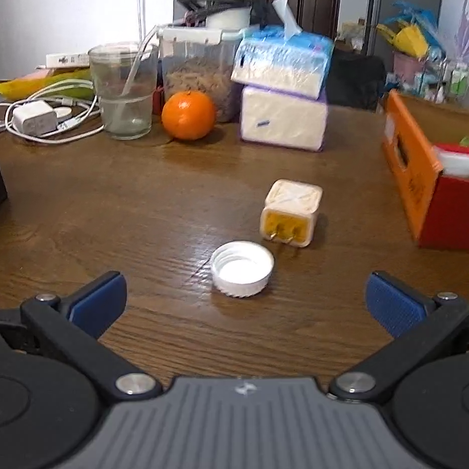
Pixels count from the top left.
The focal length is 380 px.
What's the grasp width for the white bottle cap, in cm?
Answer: About 4.1 cm
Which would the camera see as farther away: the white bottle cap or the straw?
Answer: The straw
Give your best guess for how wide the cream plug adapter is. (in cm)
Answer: About 4.0 cm
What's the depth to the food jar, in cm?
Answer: About 46.4 cm
